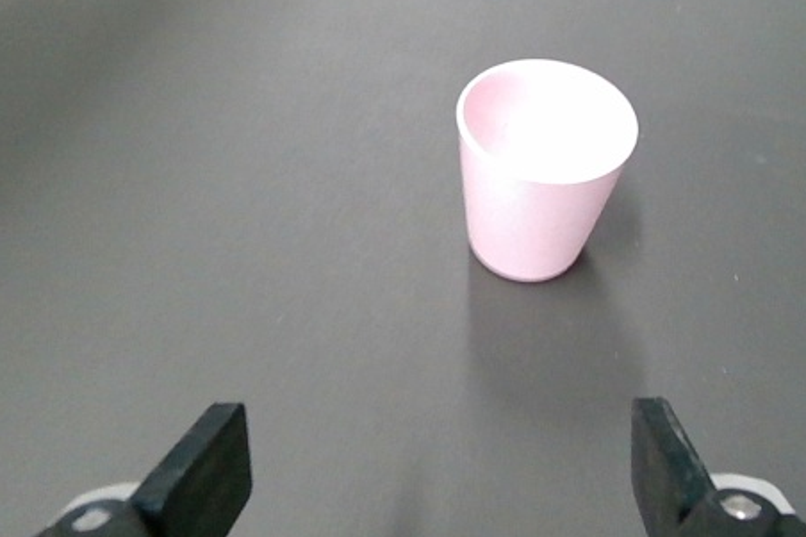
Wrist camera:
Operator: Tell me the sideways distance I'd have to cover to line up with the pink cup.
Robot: 38 mm right
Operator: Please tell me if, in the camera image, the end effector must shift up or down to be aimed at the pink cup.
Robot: up
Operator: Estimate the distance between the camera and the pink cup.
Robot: ~327 mm
